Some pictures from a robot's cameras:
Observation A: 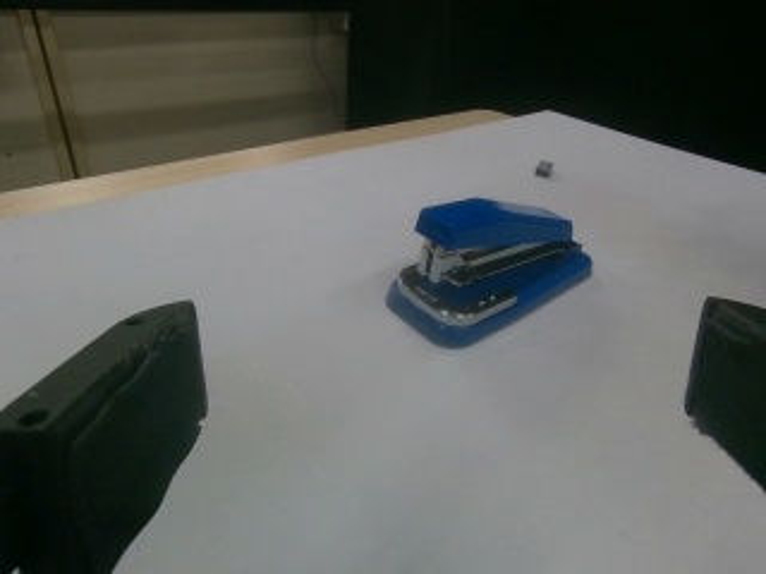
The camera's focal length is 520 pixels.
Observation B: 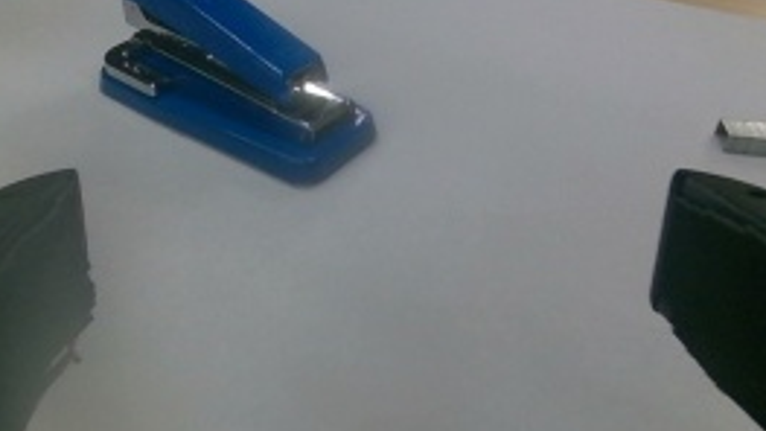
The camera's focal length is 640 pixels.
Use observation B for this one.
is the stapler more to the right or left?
left
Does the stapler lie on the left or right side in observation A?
right
